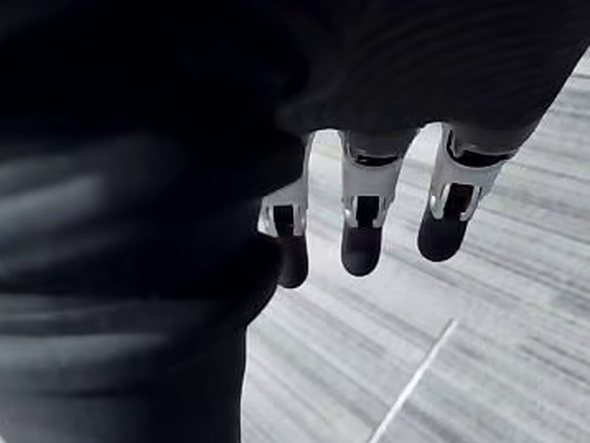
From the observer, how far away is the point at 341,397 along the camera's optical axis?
59.6cm

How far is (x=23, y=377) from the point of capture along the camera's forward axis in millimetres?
50

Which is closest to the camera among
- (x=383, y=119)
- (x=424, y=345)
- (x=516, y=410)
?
(x=383, y=119)

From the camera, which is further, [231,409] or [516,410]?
[516,410]

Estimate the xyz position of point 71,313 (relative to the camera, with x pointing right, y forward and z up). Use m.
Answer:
(-0.023, 0.051, -0.009)

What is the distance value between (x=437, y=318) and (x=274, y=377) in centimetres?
24.7

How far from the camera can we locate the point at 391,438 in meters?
0.533

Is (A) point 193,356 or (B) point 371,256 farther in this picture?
(B) point 371,256

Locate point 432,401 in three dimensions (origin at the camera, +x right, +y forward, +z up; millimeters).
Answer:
(154, 526, -200)

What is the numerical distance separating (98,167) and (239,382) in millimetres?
34

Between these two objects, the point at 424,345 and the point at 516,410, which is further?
the point at 424,345

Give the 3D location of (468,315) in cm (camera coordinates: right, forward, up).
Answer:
(19.8, 54.9, -10.6)

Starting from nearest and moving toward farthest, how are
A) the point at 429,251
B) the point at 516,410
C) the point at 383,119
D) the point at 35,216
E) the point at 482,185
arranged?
the point at 35,216 → the point at 383,119 → the point at 482,185 → the point at 429,251 → the point at 516,410

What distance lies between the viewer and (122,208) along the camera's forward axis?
0.159 feet

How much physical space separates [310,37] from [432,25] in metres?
0.021

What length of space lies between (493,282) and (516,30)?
1.710 feet

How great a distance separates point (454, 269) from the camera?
0.589m

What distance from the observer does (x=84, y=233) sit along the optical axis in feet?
0.157

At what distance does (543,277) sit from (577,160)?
0.141 m

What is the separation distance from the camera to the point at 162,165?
0.162ft

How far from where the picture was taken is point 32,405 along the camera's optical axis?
52mm

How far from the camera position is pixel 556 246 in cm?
53.1
